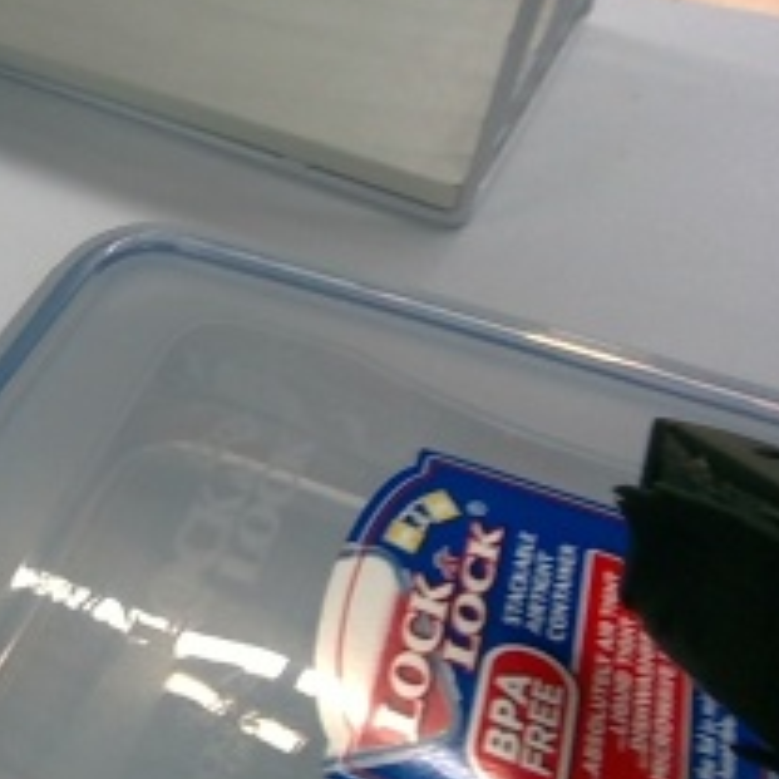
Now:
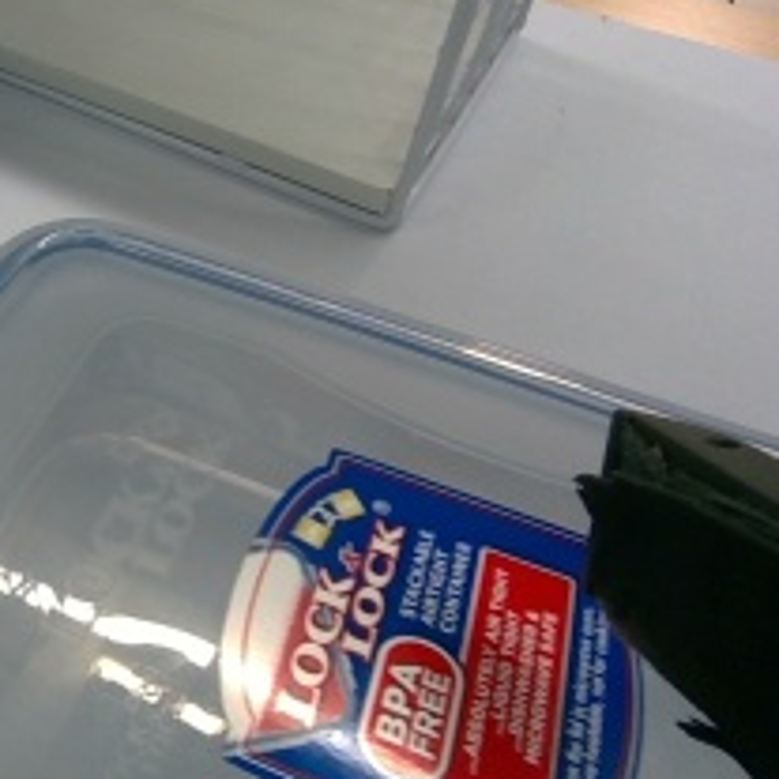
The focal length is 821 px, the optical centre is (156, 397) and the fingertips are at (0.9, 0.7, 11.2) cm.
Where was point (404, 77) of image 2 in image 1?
[467, 69]
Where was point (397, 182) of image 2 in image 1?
[465, 176]
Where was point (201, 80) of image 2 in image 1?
[259, 83]
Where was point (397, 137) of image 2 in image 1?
[463, 130]
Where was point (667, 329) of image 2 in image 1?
[764, 312]
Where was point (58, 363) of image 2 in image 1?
[130, 370]
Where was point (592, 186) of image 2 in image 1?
[673, 171]
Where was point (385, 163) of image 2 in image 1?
[452, 158]
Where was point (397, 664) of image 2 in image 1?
[503, 674]
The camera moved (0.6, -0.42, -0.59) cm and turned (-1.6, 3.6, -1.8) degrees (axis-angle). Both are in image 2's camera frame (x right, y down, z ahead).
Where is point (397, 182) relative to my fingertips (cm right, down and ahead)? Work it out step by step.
In image 1: (465, 176)
Lens distortion: small, but the point shifts too little to triangulate reliably
Depth ≈ 25.9 cm
Right of the camera = (x - centre x) * depth / focal length = (397 - 156) * 25.9 / 821 = 7.6 cm
Down from the camera = (y - centre y) * depth / focal length = (182 - 397) * 25.9 / 821 = -6.8 cm
From the fingertips = (right, down, depth) - fingertips = (7.6, -6.8, 25.9) - (0.9, 0.7, 11.2) = (6.7, -7.5, 14.7) cm
Between the fingers? no
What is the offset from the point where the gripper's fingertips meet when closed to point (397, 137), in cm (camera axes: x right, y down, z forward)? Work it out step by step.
In image 1: (463, 130)
Lens distortion: small, but the point shifts too little to triangulate reliably
Depth ≈ 28.0 cm
Right of the camera = (x - centre x) * depth / focal length = (397 - 156) * 28.0 / 821 = 8.2 cm
Down from the camera = (y - centre y) * depth / focal length = (137 - 397) * 28.0 / 821 = -8.9 cm
From the fingertips = (right, down, depth) - fingertips = (8.2, -8.9, 28.0) - (0.9, 0.7, 11.2) = (7.3, -9.6, 16.8) cm
Between the fingers? no
